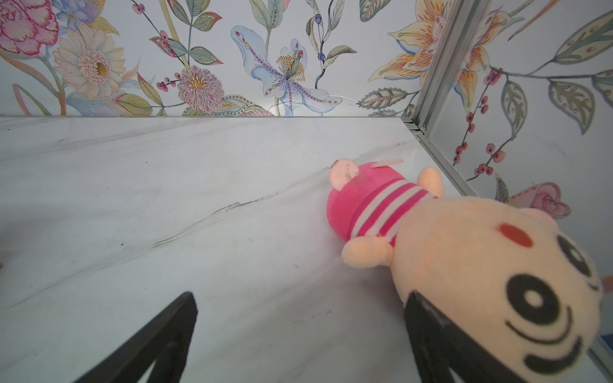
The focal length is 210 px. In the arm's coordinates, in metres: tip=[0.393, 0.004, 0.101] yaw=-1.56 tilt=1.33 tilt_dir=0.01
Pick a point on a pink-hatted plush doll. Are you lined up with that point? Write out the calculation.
Pink-hatted plush doll: pixel (484, 256)
Where the gripper would land if lowered straight down: (294, 360)
Gap right in the image ≈ 0.105 m
Gap up in the image ≈ 0.025 m
Image right, in the arm's axes = (cos(yaw), sin(yaw)) = (cos(-1.56), sin(-1.56)) = (0.011, -1.000)
Image up, in the arm's axes = (-sin(yaw), cos(yaw)) = (1.000, 0.011)
Move = gap right × image right + gap up × image up = 0.105 × (0.011, -1.000) + 0.025 × (1.000, 0.011) = (0.026, -0.105) m
New position = tip + move = (0.393, 0.004) + (0.026, -0.105) = (0.419, -0.101) m
Distance to move = √(0.026² + (-0.105)²) = 0.108 m
Lined up (within 0.02 m)? 0.108 ≥ 0.02, so no
